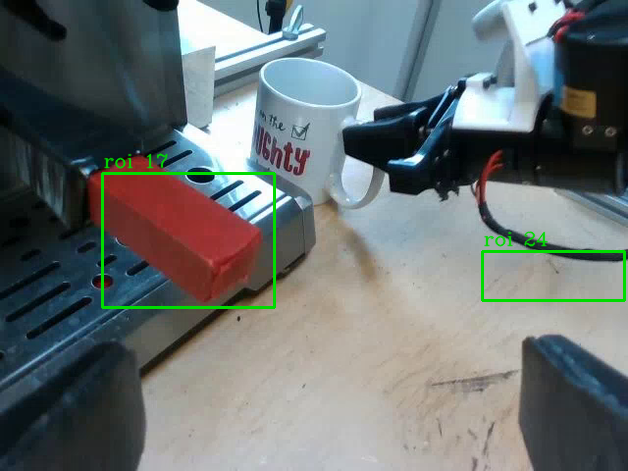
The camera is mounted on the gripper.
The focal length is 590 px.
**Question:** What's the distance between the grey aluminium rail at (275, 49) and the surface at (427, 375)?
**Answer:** 42.4 cm.

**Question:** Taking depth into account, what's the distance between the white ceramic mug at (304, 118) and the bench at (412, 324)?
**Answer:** 16.9 cm.

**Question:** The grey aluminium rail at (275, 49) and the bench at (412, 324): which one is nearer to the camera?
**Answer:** The bench.

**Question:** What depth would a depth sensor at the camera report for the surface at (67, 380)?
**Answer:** 9.8 cm.

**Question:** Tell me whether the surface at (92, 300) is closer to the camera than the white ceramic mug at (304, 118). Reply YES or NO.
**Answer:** YES.

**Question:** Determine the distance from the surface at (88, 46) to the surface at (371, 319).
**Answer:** 24.7 cm.

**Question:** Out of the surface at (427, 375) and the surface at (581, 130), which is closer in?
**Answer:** The surface at (581, 130).

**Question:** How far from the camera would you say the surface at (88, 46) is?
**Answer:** 34.9 cm.

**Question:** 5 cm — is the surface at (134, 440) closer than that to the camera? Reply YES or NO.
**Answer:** NO.

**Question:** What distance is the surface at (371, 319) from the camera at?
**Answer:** 41.4 cm.

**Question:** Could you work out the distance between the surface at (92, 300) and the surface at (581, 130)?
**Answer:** 27.7 cm.

